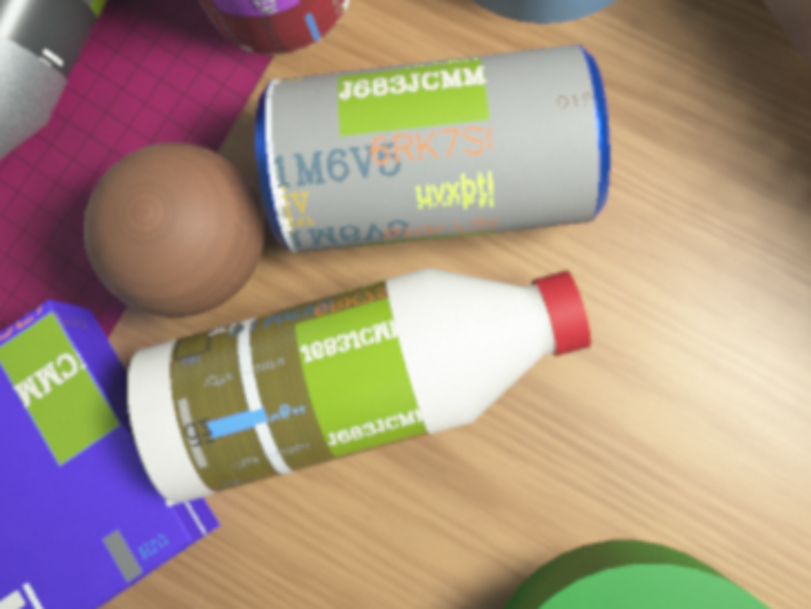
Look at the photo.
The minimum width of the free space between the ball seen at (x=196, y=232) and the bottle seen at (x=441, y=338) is 0.7cm.
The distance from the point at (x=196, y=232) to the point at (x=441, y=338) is 9.3cm.
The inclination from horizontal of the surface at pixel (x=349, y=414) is 32 deg.
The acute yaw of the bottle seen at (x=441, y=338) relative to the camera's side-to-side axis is 16 deg.
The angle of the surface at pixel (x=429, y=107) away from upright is 80 deg.
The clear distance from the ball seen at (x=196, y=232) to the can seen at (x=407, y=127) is 0.6cm.
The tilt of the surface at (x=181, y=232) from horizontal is 25 deg.
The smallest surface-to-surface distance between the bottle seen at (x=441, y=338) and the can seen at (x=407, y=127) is 1.1cm.
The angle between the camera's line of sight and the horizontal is 83 deg.
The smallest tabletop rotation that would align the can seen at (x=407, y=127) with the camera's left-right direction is 5 deg.
